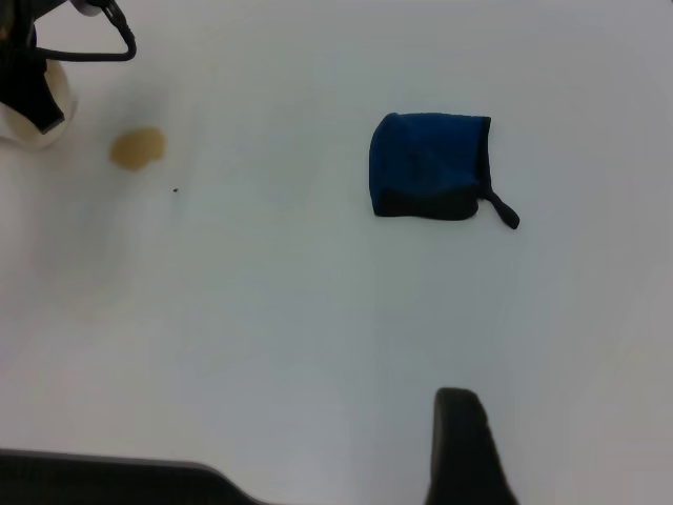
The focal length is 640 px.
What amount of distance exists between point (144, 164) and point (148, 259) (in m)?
0.108

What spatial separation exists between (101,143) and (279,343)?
279 mm

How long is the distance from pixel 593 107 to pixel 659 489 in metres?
0.376

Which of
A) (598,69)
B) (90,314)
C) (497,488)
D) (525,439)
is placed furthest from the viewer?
(598,69)

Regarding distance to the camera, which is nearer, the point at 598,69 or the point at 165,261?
the point at 165,261

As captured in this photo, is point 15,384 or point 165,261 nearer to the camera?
point 15,384

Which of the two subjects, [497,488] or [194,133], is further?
[194,133]

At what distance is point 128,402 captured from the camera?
1.620 feet

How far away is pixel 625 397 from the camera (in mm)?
497

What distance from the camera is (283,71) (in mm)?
683

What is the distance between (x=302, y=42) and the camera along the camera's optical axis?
0.707 meters

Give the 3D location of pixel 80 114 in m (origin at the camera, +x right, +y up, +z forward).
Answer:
(-0.252, 0.145, 0.649)

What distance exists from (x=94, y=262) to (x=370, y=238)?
0.795ft

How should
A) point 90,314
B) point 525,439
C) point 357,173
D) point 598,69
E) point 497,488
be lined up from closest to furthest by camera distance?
1. point 497,488
2. point 525,439
3. point 90,314
4. point 357,173
5. point 598,69

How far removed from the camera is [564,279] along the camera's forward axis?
55.2cm

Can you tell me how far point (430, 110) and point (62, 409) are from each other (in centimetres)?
43.7

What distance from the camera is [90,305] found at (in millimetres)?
536

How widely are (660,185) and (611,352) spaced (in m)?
0.189

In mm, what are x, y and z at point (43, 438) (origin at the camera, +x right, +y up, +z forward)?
(-213, -134, 479)

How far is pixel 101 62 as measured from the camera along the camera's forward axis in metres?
0.688

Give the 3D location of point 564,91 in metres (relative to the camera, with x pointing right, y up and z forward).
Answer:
(0.242, 0.174, 0.670)

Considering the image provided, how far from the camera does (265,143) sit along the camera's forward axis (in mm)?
630

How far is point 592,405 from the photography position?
49.3 centimetres
